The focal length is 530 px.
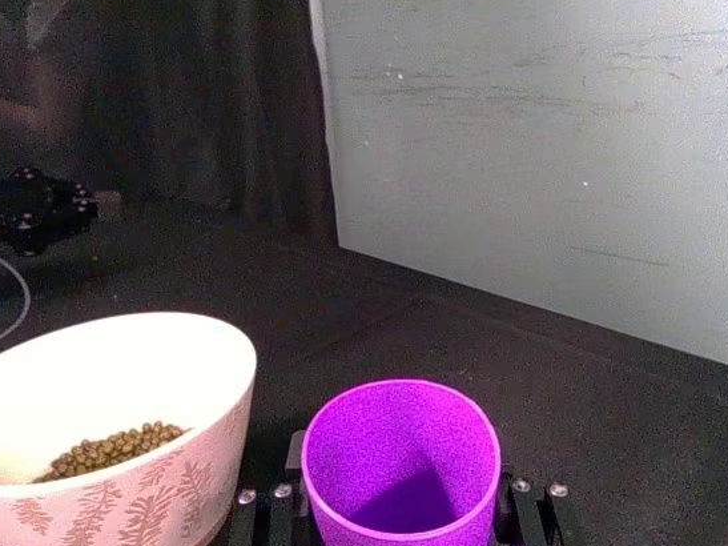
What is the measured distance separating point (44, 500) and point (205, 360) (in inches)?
4.32

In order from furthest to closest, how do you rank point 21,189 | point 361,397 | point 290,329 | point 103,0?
1. point 103,0
2. point 290,329
3. point 21,189
4. point 361,397

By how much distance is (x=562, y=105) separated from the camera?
65.8 cm

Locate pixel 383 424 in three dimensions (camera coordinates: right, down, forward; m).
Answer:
(0.006, 0.045, 0.156)

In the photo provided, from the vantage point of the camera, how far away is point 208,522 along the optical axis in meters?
0.222

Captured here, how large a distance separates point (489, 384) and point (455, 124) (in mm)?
506

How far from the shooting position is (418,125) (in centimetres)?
82.1

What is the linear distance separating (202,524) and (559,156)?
0.623 meters

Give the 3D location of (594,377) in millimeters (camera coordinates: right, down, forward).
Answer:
(158, 72, 362)

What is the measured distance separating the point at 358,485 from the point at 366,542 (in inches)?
1.77

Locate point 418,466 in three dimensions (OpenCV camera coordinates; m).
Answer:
(0.017, 0.059, 0.160)

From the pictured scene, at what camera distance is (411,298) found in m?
0.475

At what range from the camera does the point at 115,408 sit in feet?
0.899

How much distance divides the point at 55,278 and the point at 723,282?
29.94 inches

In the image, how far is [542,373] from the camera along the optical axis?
1.221 feet

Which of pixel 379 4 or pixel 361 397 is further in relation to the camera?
pixel 379 4

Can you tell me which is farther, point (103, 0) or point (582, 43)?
point (103, 0)

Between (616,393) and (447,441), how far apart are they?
241 mm

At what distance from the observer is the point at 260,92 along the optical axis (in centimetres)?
85.1

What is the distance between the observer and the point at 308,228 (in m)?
0.994

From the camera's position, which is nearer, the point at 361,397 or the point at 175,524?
the point at 361,397

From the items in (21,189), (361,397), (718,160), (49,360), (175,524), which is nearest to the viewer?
(361,397)

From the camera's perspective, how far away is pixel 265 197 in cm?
92.0
